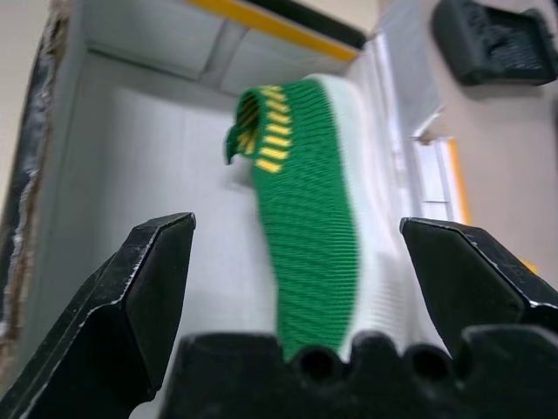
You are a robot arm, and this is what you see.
Depth reading at pixel (191, 80)? Use a full sentence.
Pixel (191, 80) is at a depth of 0.173 m.
Depth reading at pixel (498, 323)? Use a full sentence.
Pixel (498, 323) is at a depth of 0.063 m.
Depth reading at pixel (270, 136)? Use a full sentence.
Pixel (270, 136) is at a depth of 0.145 m.
Depth reading at pixel (330, 211)? Use a full sentence.
Pixel (330, 211) is at a depth of 0.139 m.
